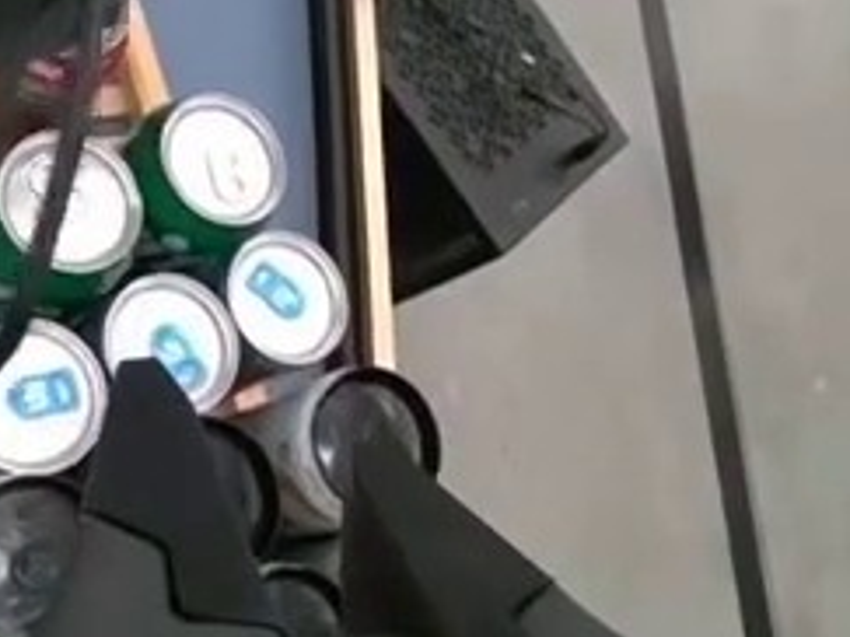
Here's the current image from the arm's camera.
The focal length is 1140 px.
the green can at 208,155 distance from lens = 44.3 cm
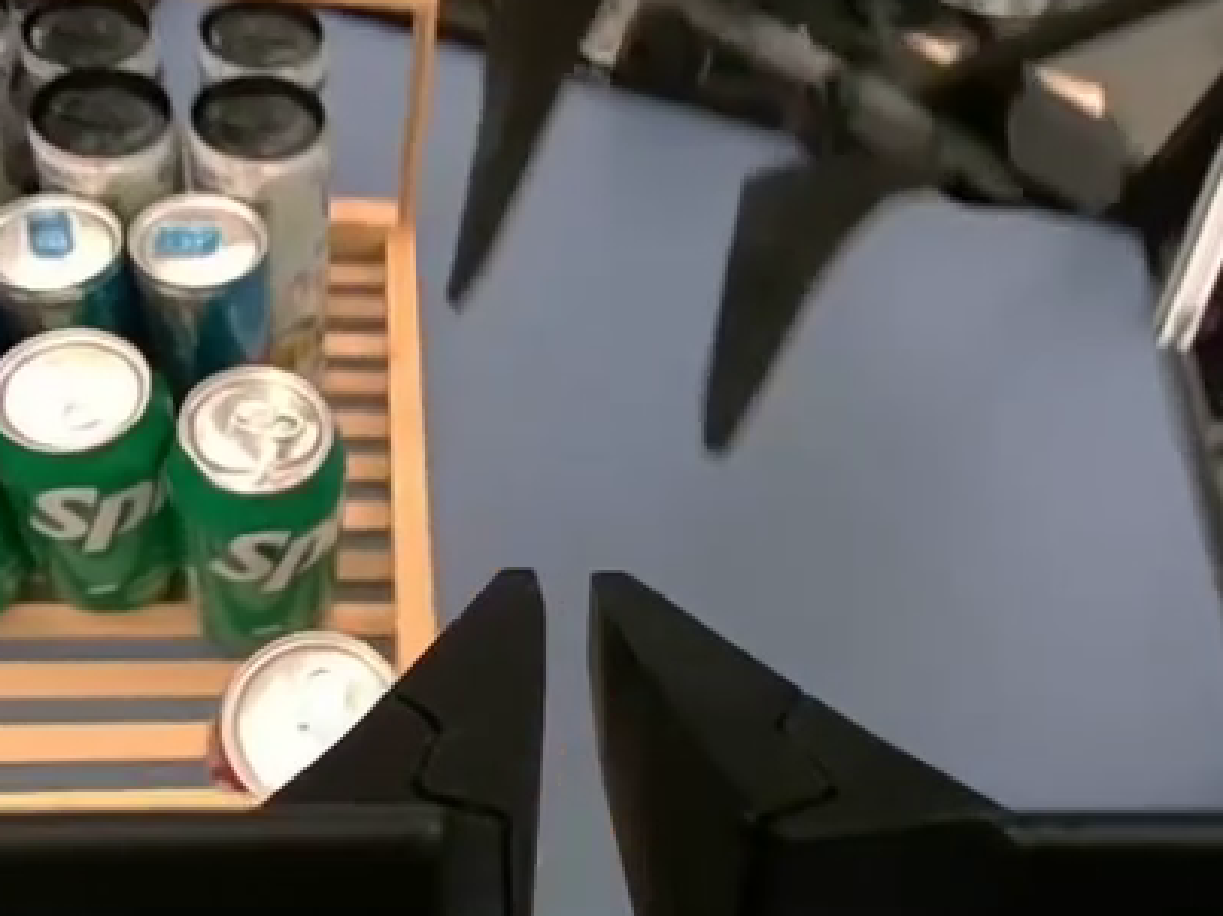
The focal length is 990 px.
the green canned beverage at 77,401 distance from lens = 34.1 cm
